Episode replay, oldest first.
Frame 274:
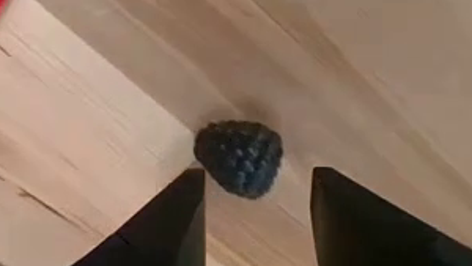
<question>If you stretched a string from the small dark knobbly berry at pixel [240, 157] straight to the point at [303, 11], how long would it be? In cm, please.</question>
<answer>5</answer>
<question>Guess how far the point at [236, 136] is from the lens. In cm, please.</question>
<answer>15</answer>
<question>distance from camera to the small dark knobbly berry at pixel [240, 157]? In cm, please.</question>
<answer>15</answer>
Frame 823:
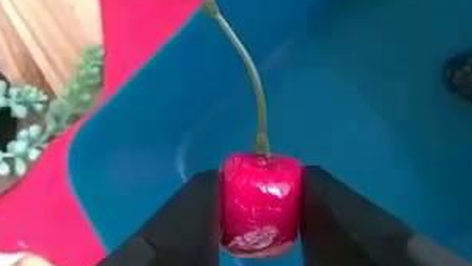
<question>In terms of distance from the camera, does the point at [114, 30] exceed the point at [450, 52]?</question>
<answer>yes</answer>
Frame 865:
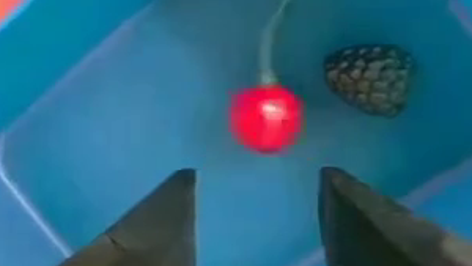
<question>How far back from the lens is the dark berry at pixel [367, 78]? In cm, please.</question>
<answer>16</answer>
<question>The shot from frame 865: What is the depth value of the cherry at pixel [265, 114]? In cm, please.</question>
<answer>16</answer>
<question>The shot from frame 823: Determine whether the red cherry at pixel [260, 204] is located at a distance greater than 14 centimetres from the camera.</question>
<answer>no</answer>
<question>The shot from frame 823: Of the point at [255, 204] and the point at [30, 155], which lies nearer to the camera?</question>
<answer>point at [255, 204]</answer>
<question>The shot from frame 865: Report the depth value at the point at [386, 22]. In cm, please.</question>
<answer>16</answer>
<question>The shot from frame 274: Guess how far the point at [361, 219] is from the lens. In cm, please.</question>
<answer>8</answer>
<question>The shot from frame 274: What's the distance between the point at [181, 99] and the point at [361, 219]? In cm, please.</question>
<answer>9</answer>
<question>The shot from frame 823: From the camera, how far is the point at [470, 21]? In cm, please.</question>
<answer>19</answer>
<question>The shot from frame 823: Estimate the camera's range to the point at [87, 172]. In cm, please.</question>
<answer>20</answer>
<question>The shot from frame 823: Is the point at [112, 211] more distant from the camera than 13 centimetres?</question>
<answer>yes</answer>
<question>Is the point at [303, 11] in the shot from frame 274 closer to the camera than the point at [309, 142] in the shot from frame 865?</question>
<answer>yes</answer>
